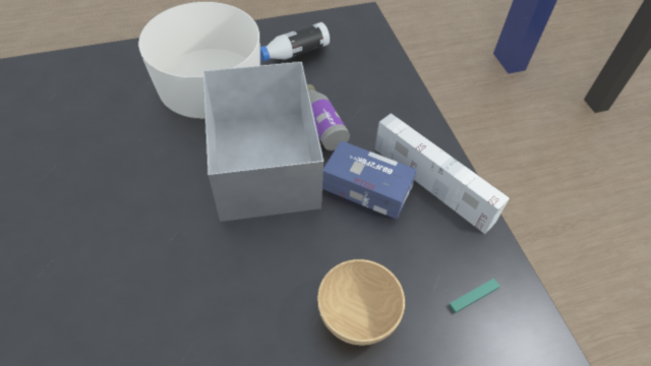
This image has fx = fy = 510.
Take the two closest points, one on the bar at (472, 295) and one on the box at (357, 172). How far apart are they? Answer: Around 0.172 meters
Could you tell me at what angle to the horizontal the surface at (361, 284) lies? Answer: Around 42 deg
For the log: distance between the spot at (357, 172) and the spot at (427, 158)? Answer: Around 0.124 meters
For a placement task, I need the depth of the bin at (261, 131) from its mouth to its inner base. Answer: Around 0.132 meters
